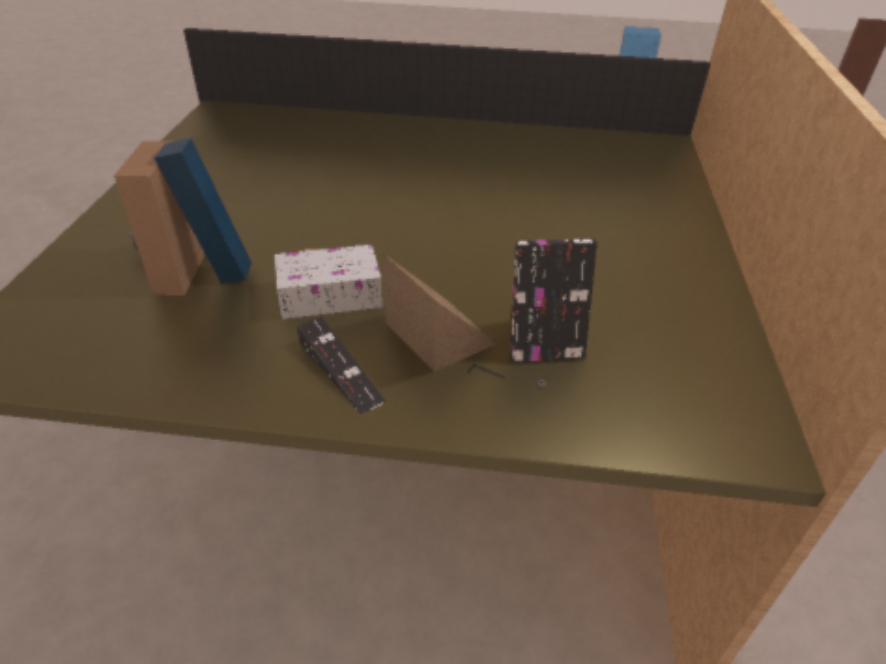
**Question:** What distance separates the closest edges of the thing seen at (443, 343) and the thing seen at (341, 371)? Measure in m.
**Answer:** 0.09 m

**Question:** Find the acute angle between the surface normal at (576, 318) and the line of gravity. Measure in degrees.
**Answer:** 75 degrees

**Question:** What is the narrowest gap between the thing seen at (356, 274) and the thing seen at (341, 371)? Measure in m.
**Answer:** 0.05 m

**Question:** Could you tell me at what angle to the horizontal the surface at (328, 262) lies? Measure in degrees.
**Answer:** 0 degrees

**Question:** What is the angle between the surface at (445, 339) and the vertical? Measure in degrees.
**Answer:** 0 degrees

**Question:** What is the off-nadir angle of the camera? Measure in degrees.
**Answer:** 51 degrees

